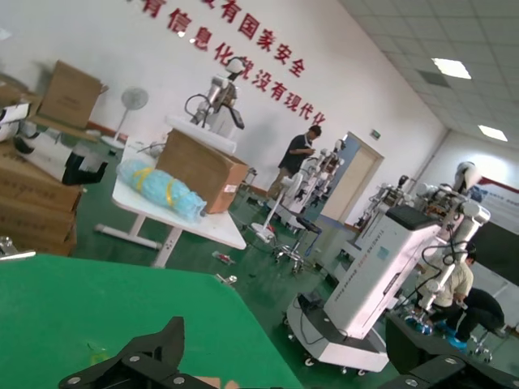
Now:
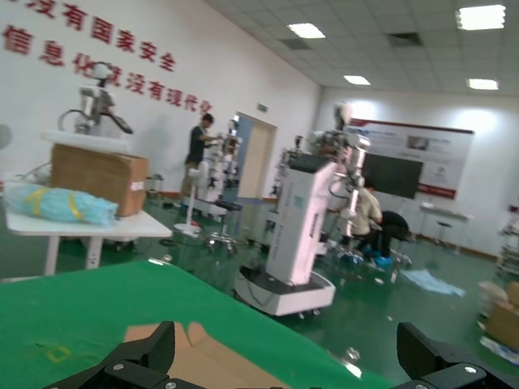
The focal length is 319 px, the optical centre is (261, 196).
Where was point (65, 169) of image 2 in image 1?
[174, 154]
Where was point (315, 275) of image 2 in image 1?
[375, 333]
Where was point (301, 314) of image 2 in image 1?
[344, 368]
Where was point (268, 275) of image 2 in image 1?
[324, 313]
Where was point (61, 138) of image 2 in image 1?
[179, 125]
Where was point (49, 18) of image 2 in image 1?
[210, 8]
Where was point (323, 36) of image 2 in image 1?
[469, 77]
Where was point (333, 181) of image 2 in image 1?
[430, 246]
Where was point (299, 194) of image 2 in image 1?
[387, 246]
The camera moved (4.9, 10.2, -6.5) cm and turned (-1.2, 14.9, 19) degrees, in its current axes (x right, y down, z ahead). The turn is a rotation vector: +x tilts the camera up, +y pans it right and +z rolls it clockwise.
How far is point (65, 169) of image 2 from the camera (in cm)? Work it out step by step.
Same point in image 1: (174, 154)
Lens distortion: small
Corrected for the turn = (174, 154) rotated by (1.2, -14.9, -19) degrees = (65, 191)
Shift in y = 191 − 169 = 22 px
Pixels from centre = 191 − 196 = -5 px
Depth = (focal length × move down − pixels from centre × move ahead) ÷ shift = (319 × 10.2 − (-5) × (-6.5)) ÷ 22 = (3253.8 − 32.5) ÷ 22 = 3221.3 ÷ 22 = 146.4 cm
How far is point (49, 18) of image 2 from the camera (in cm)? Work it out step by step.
Same point in image 1: (210, 8)
Lens distortion: small
Corrected for the turn = (210, 8) rotated by (1.2, -14.9, -19) degrees = (50, 23)
Shift in y = 23 − 18 = 5 px, too small to triangulate
Estimated depth ≈ 413.9 cm
